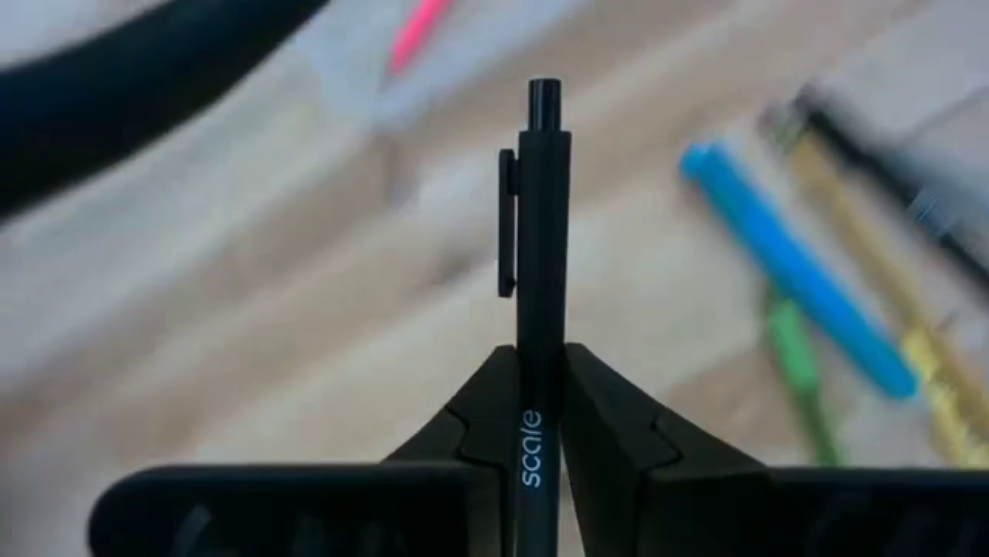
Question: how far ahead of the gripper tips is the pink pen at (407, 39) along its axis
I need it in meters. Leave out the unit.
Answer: 0.164

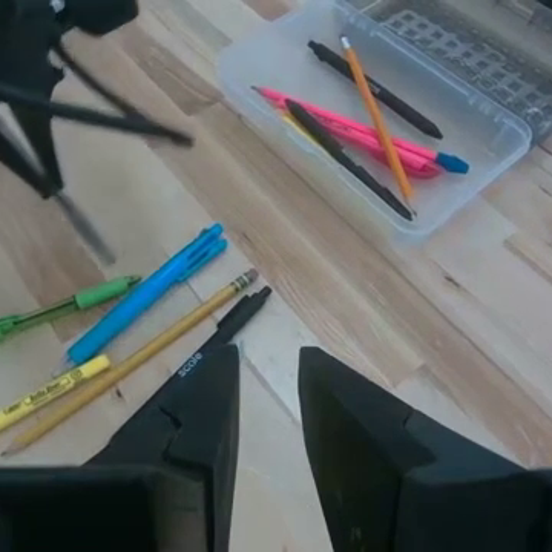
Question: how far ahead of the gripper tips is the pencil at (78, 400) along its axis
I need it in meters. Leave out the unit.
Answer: 0.158

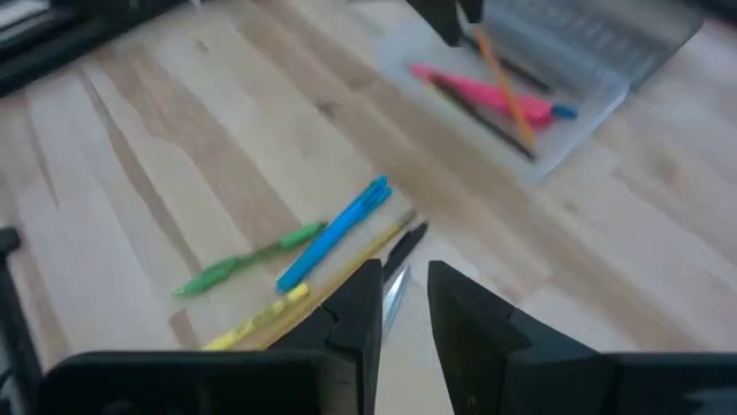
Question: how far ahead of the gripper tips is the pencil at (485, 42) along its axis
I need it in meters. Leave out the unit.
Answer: 0.335

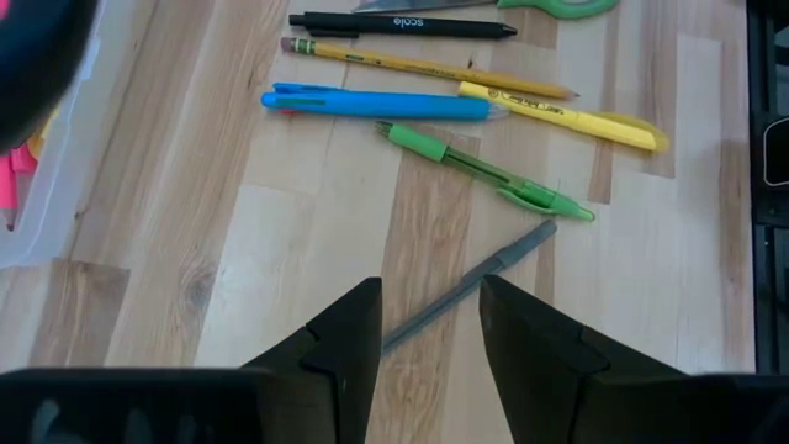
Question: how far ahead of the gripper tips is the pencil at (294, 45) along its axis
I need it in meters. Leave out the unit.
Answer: 0.170

